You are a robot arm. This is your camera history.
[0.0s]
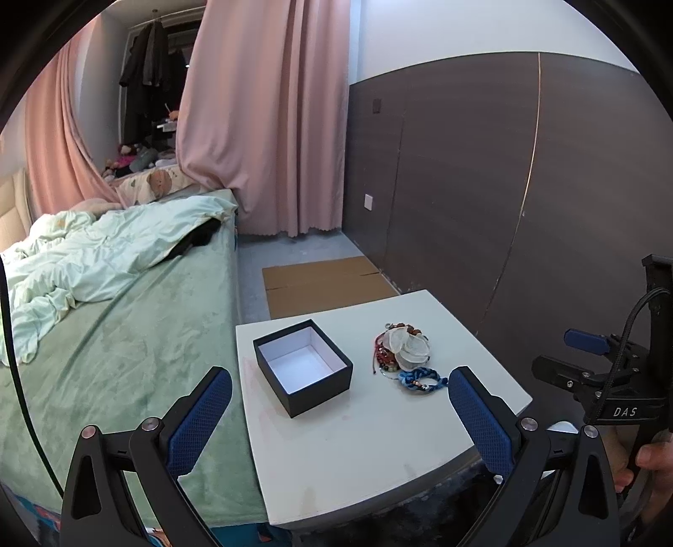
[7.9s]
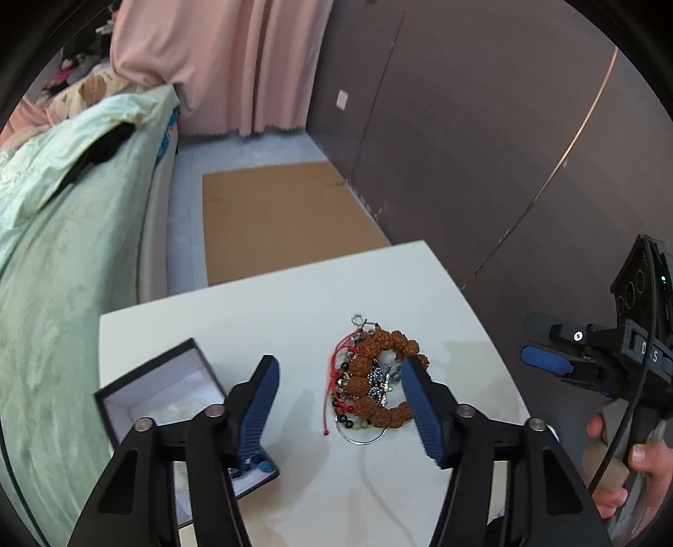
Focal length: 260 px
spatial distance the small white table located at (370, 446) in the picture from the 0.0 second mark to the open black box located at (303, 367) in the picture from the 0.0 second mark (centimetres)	17
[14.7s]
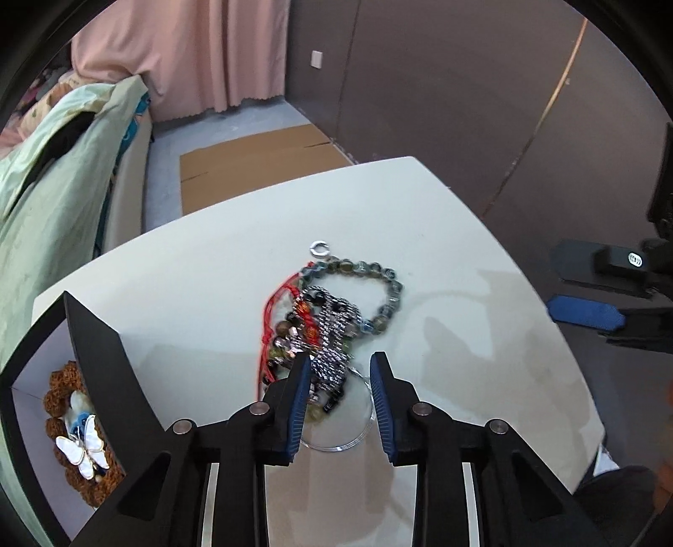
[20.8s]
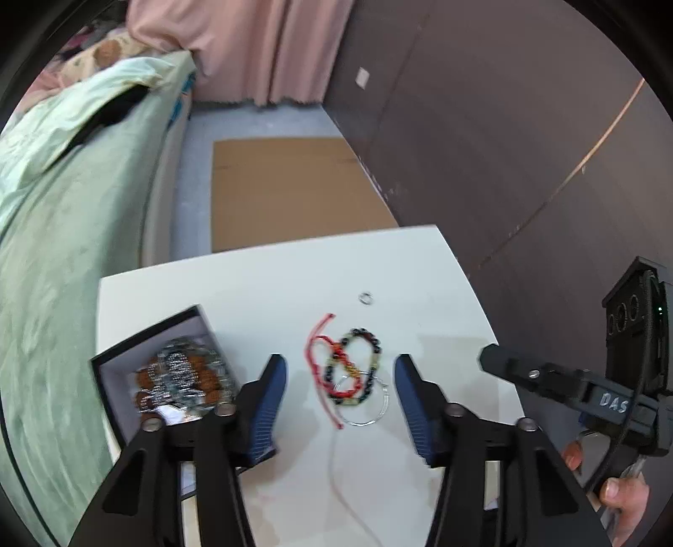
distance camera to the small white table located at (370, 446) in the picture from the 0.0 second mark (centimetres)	29
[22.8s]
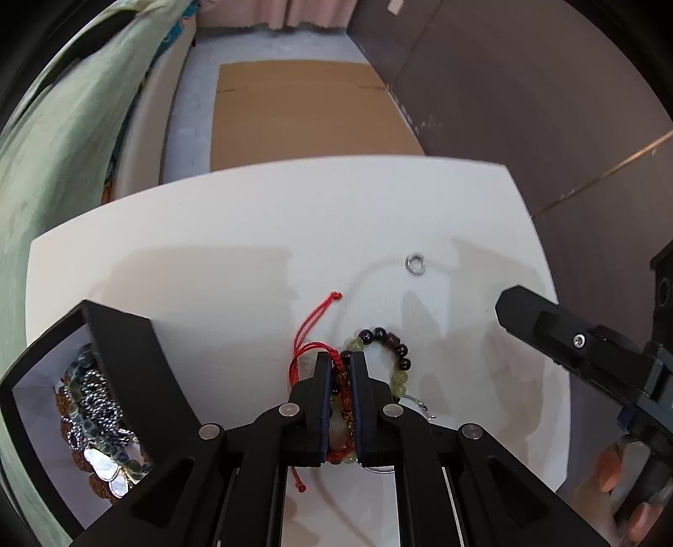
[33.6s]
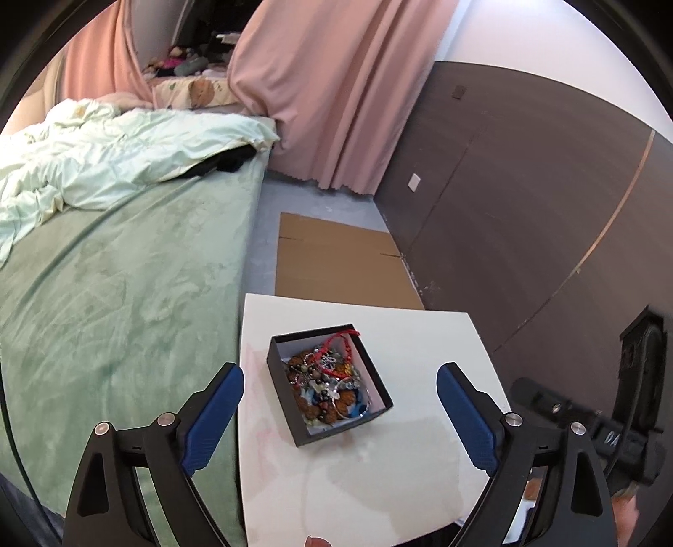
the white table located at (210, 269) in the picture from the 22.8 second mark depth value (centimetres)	12
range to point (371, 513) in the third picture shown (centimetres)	10
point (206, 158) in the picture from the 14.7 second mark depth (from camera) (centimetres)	91
